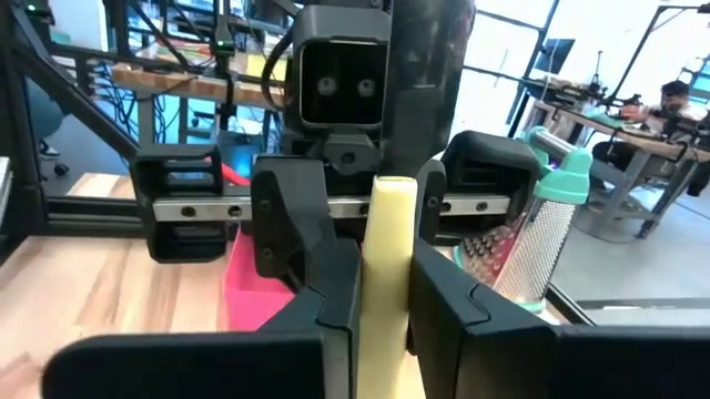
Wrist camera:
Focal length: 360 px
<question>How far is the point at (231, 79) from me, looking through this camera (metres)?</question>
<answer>1.391m from the camera.</answer>
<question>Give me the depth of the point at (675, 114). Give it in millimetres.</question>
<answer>It's roughly 2768mm from the lens.</answer>
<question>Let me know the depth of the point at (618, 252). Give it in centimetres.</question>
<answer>Close to 283.0cm.</answer>
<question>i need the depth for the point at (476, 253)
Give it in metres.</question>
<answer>Roughly 0.567m.</answer>
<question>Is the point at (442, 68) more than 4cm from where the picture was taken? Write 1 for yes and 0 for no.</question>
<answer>1</answer>
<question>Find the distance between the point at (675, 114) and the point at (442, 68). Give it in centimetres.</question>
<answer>Roughly 369.6cm in a straight line.</answer>
